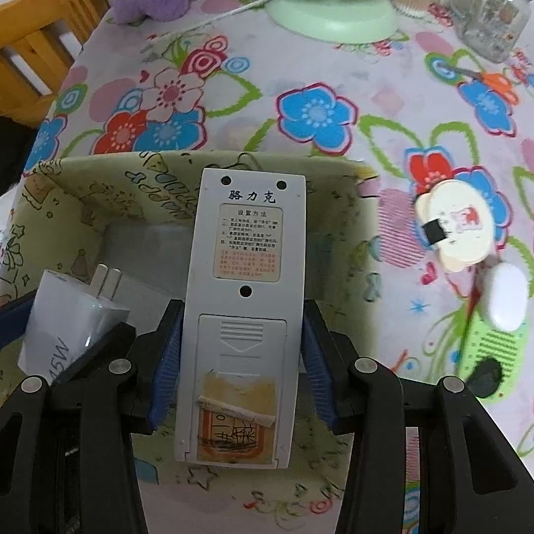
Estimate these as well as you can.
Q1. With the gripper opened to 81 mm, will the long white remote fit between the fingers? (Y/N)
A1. Y

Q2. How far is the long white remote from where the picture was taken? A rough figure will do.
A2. 109 mm

